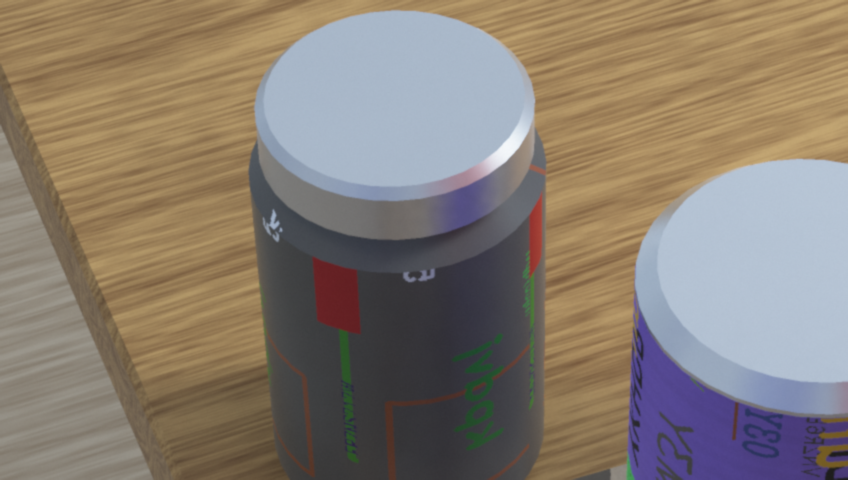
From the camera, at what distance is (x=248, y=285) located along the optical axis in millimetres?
683

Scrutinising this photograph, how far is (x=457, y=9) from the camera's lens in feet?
2.477

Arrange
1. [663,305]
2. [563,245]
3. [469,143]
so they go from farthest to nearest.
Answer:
[563,245]
[469,143]
[663,305]

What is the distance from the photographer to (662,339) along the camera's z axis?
1.659ft

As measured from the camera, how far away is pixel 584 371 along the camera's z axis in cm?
66.0

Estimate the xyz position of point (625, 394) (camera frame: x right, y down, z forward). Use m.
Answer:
(0.048, 0.037, 0.655)

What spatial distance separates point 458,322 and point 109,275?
0.142 metres

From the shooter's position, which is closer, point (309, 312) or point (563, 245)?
point (309, 312)

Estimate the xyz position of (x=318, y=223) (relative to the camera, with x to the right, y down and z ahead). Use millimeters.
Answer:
(-21, -3, 560)

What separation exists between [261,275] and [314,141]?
0.045 meters

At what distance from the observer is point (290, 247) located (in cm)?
56.8

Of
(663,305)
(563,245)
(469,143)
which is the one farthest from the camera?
(563,245)

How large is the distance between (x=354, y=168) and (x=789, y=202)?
3.48 inches

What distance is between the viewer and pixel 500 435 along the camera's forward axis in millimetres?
608

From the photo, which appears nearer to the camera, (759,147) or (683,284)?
(683,284)

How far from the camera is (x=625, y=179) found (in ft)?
2.317

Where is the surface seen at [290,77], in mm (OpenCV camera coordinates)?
(-28, -34, 573)

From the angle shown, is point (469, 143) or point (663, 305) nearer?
point (663, 305)

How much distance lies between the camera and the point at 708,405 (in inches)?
19.76

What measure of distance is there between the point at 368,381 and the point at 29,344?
130.7 cm

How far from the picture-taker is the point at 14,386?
1839 millimetres

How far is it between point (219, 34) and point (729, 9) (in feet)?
0.456

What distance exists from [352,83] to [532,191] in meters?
0.044
